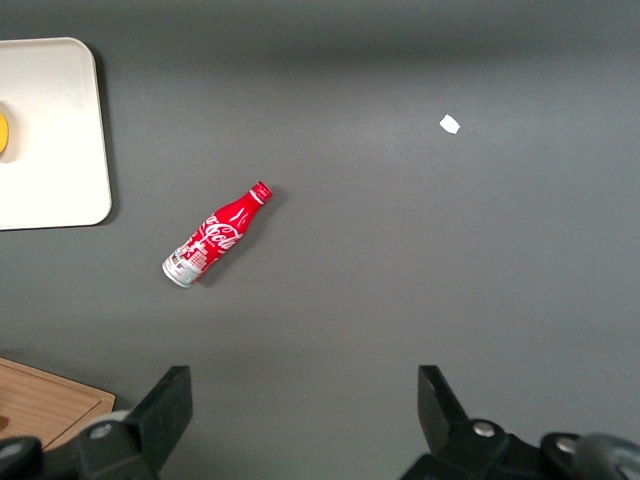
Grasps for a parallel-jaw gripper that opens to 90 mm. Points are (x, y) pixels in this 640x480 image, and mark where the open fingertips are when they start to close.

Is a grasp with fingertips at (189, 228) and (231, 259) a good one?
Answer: Yes

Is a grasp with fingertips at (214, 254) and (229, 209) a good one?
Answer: No

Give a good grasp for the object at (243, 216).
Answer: [[204, 214], [239, 249]]

